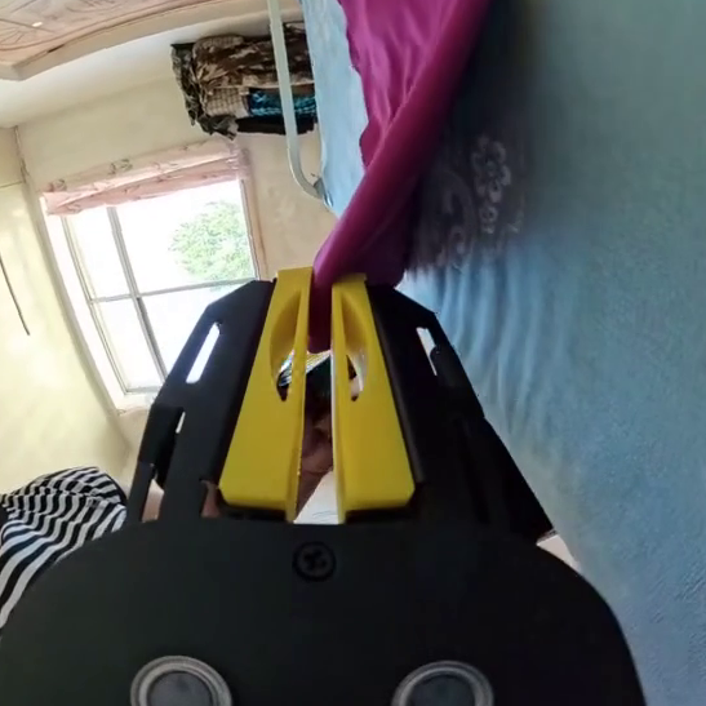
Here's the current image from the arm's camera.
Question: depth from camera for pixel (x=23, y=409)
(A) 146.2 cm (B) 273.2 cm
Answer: B

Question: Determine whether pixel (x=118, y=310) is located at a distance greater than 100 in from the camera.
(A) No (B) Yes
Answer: B

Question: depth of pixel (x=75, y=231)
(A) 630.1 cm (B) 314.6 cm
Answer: B

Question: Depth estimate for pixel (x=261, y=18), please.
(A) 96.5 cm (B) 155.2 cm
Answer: B

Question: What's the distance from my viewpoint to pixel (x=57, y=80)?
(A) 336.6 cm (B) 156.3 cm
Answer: B

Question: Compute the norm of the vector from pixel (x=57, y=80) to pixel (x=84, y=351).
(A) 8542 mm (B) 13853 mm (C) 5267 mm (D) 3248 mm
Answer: D

